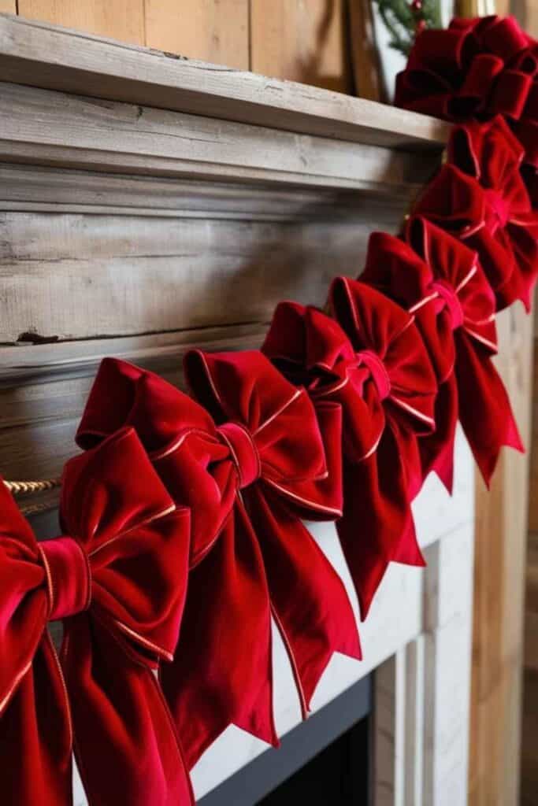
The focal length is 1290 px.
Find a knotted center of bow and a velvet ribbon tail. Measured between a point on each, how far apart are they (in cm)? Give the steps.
Knotted center of bow: pixel (66, 577), depth ≈ 91.4 cm
Velvet ribbon tail: pixel (224, 645), depth ≈ 103.0 cm
Difference in the image plane ≈ 12.8 cm
Depth difference = 103.0 − 91.4 = 11.6 cm
Total distance = √(difference in the image plane² + depth difference²) = √(12.8² + 11.6²) = 17.3 cm
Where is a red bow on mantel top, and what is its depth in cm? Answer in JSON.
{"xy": [238, 531], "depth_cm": 107.2}
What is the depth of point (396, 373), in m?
1.256
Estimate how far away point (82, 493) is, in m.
0.960
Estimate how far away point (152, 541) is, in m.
0.957
